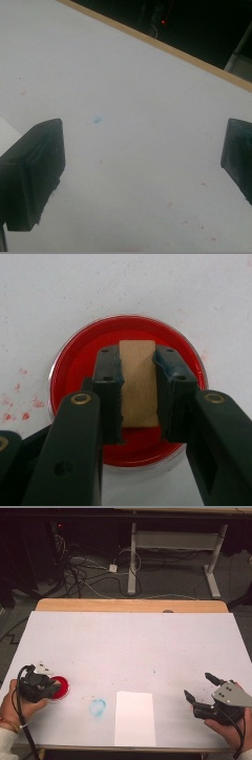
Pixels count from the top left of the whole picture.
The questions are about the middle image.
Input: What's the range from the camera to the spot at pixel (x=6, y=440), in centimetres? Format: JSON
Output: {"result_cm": 6.2}
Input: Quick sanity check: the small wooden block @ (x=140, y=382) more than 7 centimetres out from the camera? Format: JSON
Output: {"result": true}
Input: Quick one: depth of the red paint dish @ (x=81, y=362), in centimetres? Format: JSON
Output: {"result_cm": 11.6}
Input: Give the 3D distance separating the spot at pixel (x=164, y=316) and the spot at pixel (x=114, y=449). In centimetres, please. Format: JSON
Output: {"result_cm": 8.1}
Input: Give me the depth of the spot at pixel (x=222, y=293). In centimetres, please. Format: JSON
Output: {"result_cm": 13.7}
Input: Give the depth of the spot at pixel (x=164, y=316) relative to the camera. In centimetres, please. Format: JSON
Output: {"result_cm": 13.4}
